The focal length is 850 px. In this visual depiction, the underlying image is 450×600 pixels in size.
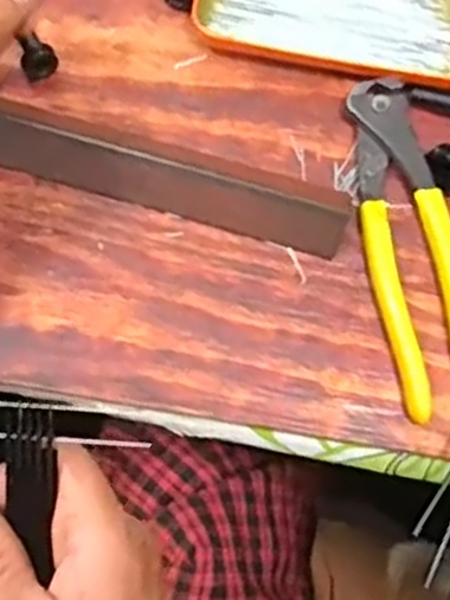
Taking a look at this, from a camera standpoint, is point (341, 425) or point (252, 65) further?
point (252, 65)

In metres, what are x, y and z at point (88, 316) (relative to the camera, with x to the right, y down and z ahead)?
(-0.065, 0.008, 0.402)

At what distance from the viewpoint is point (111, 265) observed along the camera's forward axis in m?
0.410

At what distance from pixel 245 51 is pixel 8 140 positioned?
0.130 metres

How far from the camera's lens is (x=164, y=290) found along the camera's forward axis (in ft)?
1.337

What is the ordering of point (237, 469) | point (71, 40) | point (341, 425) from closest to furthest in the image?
point (341, 425) → point (71, 40) → point (237, 469)

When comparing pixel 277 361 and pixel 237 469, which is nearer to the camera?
pixel 277 361

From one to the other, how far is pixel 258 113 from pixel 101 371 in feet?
0.505

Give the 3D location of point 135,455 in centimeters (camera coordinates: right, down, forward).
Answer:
(-6.4, 11.0, 60.7)

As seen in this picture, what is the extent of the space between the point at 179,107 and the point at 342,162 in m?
0.088

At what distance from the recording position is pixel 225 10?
17.27 inches

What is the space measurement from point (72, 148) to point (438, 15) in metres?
0.203

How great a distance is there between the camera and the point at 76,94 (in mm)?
434

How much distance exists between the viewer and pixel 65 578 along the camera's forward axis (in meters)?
0.280

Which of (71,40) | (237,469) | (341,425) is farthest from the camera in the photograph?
(237,469)

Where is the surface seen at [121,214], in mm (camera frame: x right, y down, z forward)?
(-51, -42, 417)

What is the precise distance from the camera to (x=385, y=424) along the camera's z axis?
393 mm

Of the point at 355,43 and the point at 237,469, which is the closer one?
the point at 355,43

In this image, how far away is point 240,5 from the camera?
0.441m

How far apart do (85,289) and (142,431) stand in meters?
0.236

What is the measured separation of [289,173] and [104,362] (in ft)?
0.428

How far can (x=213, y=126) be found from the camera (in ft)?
1.411

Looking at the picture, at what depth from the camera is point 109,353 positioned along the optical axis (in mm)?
396
